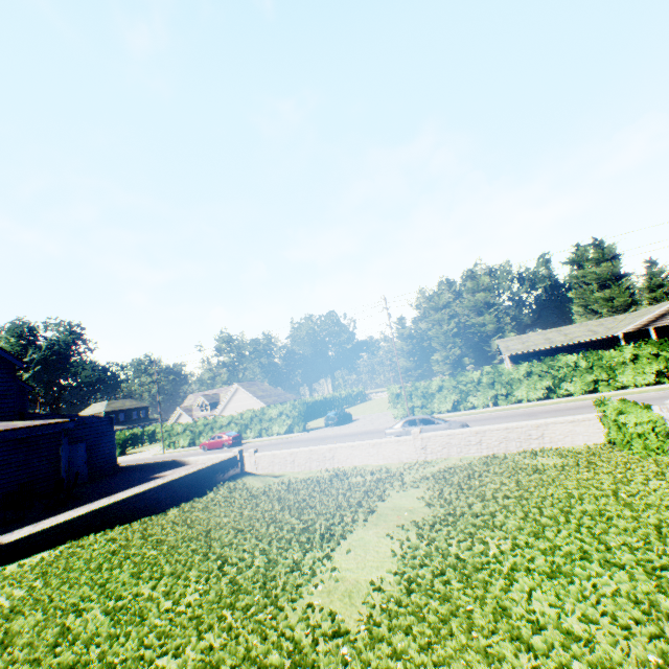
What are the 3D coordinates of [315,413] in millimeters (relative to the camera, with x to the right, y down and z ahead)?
(-3252, 13271, 56250)

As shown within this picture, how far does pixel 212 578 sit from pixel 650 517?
7666mm

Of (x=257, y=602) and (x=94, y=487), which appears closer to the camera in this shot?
(x=257, y=602)

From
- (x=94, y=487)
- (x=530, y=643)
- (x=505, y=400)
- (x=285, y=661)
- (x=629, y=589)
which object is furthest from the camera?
(x=505, y=400)

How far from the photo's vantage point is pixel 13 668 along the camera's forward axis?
4273 millimetres

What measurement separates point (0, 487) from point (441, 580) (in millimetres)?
21796

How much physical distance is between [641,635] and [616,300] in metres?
87.8

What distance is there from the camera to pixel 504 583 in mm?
4484

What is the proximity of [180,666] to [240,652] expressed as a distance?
27.6 inches

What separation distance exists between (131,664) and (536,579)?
5.21 m

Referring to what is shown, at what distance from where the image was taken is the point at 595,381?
26984mm

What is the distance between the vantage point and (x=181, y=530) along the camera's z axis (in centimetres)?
902

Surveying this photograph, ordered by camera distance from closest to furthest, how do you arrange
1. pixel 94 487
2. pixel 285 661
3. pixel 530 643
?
1. pixel 530 643
2. pixel 285 661
3. pixel 94 487

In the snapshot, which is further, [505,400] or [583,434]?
[505,400]

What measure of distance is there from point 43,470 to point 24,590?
48.7ft

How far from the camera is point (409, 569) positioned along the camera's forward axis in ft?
16.9

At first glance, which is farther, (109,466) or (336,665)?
(109,466)

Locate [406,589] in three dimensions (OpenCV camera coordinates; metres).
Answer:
(1.00, 3.56, 4.68)

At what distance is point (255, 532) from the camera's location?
7652mm

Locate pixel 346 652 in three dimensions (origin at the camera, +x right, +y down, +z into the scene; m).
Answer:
(0.13, 3.50, 3.68)

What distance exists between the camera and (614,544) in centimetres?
528

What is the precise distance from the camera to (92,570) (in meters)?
7.13

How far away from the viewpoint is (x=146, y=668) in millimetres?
3895
